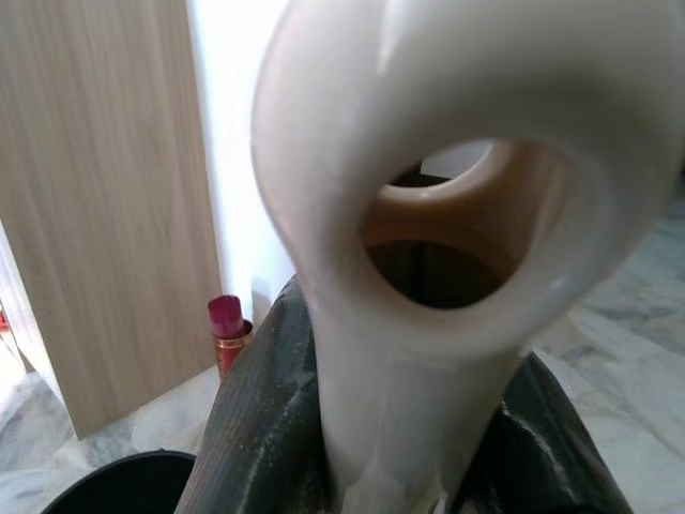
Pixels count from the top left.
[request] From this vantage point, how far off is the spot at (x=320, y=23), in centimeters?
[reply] 6
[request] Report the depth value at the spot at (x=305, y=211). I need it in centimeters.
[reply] 6
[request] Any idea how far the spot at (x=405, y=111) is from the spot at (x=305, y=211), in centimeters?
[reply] 2
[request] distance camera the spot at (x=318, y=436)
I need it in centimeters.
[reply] 6
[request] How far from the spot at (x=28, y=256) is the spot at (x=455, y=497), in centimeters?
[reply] 100
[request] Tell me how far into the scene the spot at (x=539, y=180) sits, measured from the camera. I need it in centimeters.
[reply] 7
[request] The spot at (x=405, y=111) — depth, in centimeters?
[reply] 5
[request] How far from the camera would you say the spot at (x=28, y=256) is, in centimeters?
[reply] 84
